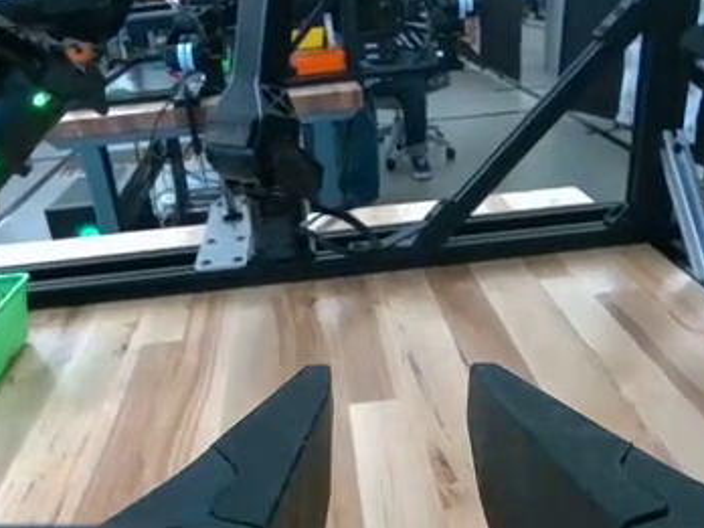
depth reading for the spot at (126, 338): 557 mm.
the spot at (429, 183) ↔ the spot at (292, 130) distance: 2789 mm.
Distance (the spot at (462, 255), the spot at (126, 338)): 318 mm.
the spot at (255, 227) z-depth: 630 mm.
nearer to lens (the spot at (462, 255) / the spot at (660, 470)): The spot at (660, 470).
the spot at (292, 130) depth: 586 mm.
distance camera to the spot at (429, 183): 3324 mm.
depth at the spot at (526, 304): 554 mm.
